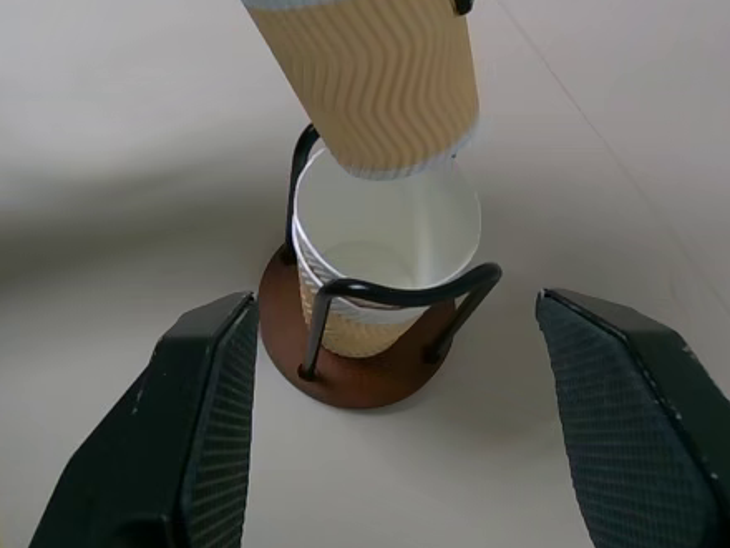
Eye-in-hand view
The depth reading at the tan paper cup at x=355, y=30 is 165 mm.
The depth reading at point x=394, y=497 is 311 mm.
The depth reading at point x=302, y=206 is 248 mm.
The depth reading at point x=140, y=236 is 352 mm.
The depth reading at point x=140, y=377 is 73 mm.
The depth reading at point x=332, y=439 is 316 mm.
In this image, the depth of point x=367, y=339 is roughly 280 mm.
